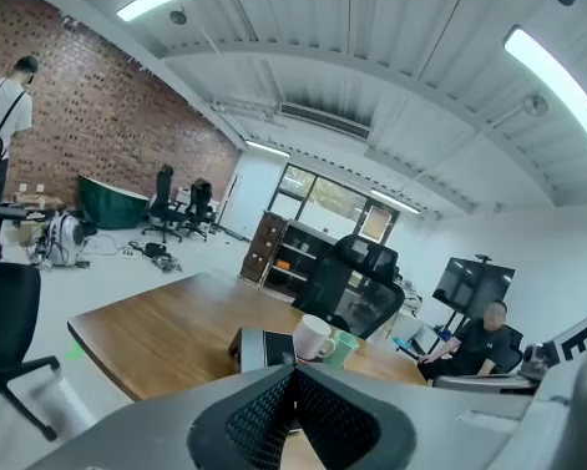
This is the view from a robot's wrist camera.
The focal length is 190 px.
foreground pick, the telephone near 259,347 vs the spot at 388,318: the telephone near 259,347
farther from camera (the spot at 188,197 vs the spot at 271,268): the spot at 188,197
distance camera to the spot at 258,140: 469 cm
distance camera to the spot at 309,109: 247 cm
